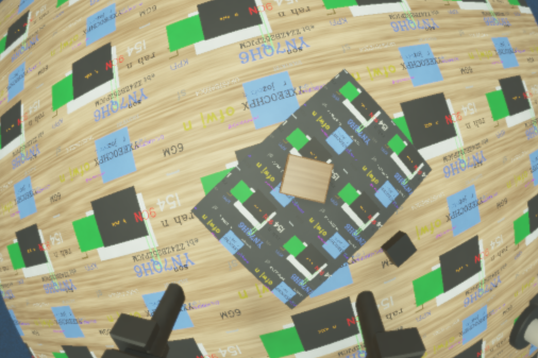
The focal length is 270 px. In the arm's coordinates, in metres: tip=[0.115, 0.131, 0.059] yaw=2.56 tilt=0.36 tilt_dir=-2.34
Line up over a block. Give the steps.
Block: at (305, 179)
Spot straight below the gripper: (270, 237)
Offset right in the picture ≈ 0.031 m
Offset up in the picture ≈ 0.059 m
Picture right, in the arm's axes = (cos(yaw), sin(yaw)) = (cos(2.56), sin(2.56)) = (-0.836, 0.549)
Picture up, in the arm's axes = (-sin(yaw), cos(yaw)) = (-0.549, -0.836)
Move = offset right × picture right + offset up × picture up = 0.031 × (-0.836, 0.549) + 0.059 × (-0.549, -0.836) = (-0.058, -0.032) m
Target = tip + move = (0.115, 0.131) + (-0.058, -0.032) = (0.057, 0.099) m
Distance to move = √((-0.058)² + (-0.032)²) = 0.066 m
Lined up already (within 0.02 m)? 0.066 ≥ 0.02, so no
